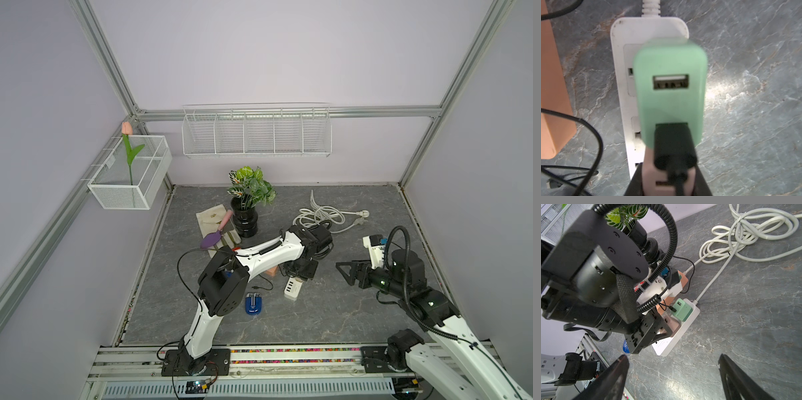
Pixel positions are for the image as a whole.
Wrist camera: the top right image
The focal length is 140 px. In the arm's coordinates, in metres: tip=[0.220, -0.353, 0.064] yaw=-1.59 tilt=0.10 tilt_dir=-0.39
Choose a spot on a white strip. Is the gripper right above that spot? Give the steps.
White strip: at (623, 42)
Going straight down, the gripper lands at: (661, 124)
Offset right in the image ≈ -0.023 m
Offset up in the image ≈ 0.078 m
Image right, in the arm's axes = (cos(yaw), sin(yaw)) = (cos(-1.59), sin(-1.59)) = (-0.019, -1.000)
Image up, in the arm's axes = (-sin(yaw), cos(yaw)) = (1.000, -0.019)
Move = offset right · image right + offset up · image up = -0.023 · (-0.019, -1.000) + 0.078 · (1.000, -0.019) = (0.078, 0.022) m
Target = tip + move = (0.220, -0.353) + (0.078, 0.022) = (0.298, -0.331) m
Distance to move = √(0.078² + 0.022²) = 0.081 m
Lined up (within 0.02 m)? 0.081 ≥ 0.02, so no
